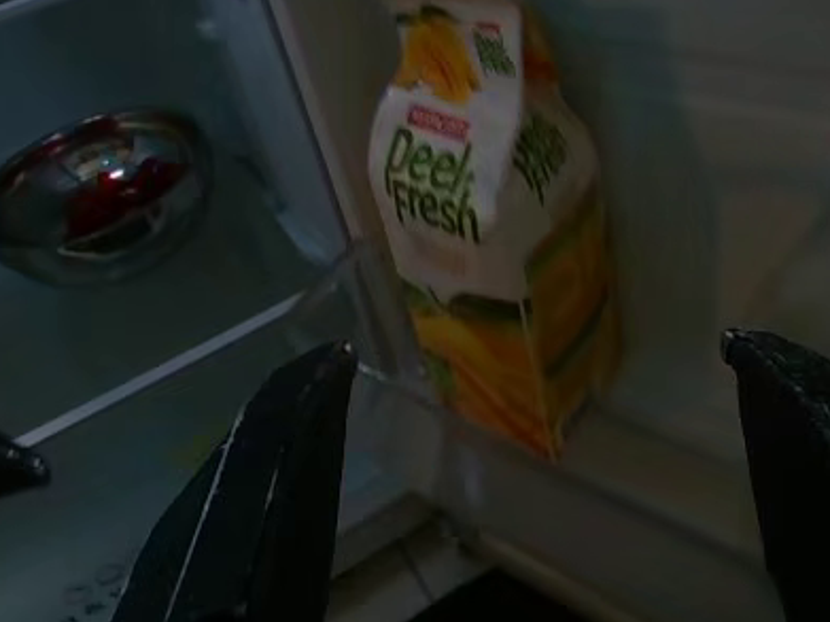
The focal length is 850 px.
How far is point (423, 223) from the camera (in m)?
0.311
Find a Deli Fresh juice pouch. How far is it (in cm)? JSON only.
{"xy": [480, 156], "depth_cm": 29.0}
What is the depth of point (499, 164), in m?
0.282
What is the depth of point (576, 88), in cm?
31.4
